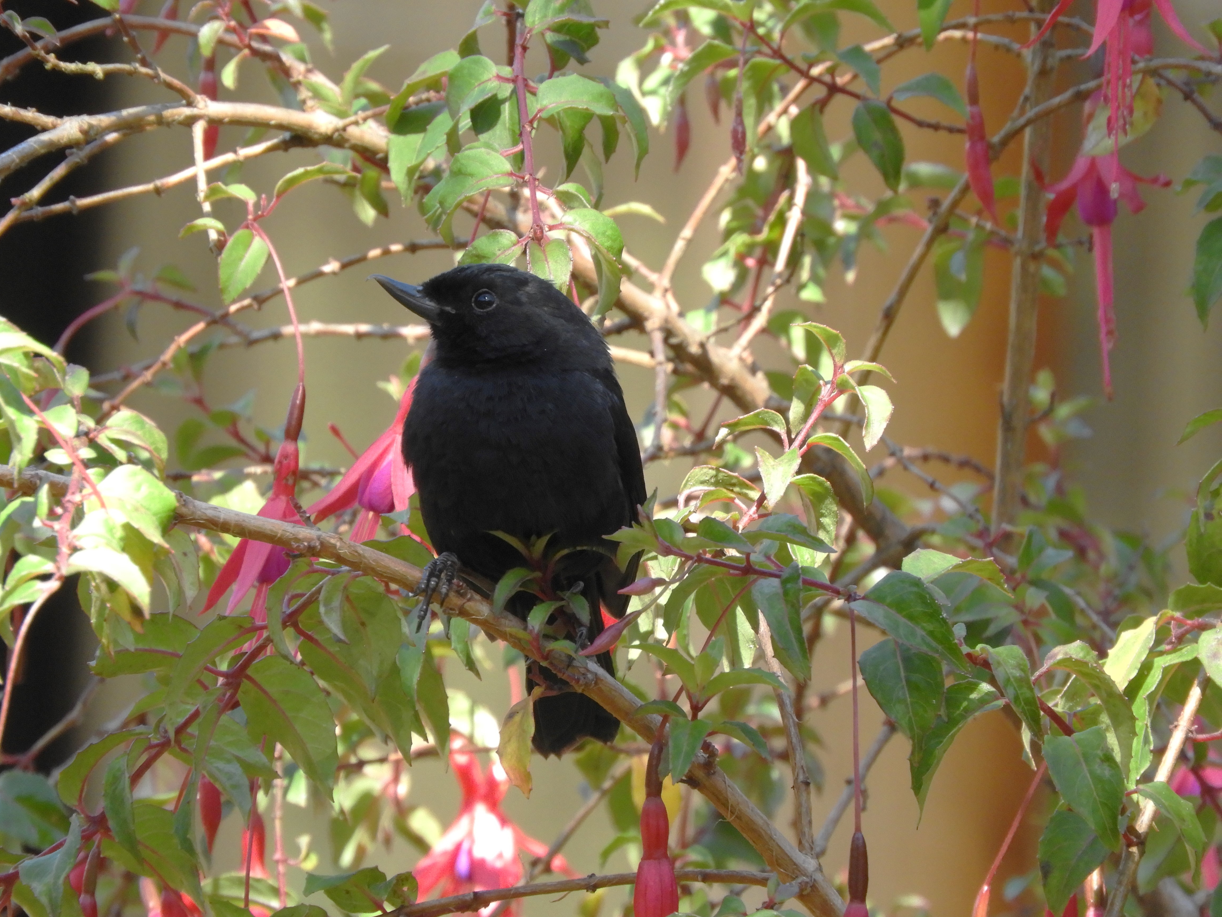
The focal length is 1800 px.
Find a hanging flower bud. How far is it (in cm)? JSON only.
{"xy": [654, 872], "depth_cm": 31.4}
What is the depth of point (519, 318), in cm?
42.7
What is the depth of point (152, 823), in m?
0.343
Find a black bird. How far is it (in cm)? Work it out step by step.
Location: (524, 455)
Endpoints: (478, 265), (590, 735)
Size in pixels = √((590 − 478)² + (735 − 265)²) = 483 px
True size ≈ 11.1 cm
Distance from the camera = focal length × true size / size in pixels = 1800 × 11.1 / 483 = 41.4 cm
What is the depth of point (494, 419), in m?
0.408
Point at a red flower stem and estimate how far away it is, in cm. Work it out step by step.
Location: (855, 711)
Endpoints: (852, 607), (857, 832)
Size in pixels = √((857 − 852)² + (832 − 607)²) = 225 px
True size ≈ 3.8 cm
Distance from the camera = focal length × true size / size in pixels = 1800 × 3.8 / 225 = 30.4 cm
